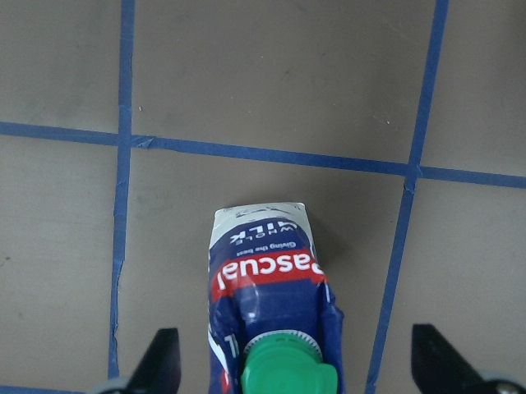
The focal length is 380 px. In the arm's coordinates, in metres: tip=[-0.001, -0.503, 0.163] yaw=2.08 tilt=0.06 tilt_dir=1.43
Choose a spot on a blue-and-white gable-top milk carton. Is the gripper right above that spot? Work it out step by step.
Blue-and-white gable-top milk carton: at (268, 275)
Where the gripper would land: (293, 335)
Gap right in the picture ~ -0.010 m
Gap up in the picture ~ 0.027 m
Picture right, in the arm's axes = (cos(yaw), sin(yaw)) = (cos(2.08), sin(2.08)) = (-0.487, 0.873)
Picture up, in the arm's axes = (-sin(yaw), cos(yaw)) = (-0.873, -0.487)
Move = gap right * picture right + gap up * picture up = -0.010 * (-0.487, 0.873) + 0.027 * (-0.873, -0.487) = (-0.019, -0.022) m
Target = tip + move = (-0.001, -0.503) + (-0.019, -0.022) = (-0.020, -0.525) m
Length of the move = sqrt((-0.019)**2 + (-0.022)**2) = 0.029 m
Lined up (within 0.02 m)? 0.029 >= 0.02, so no
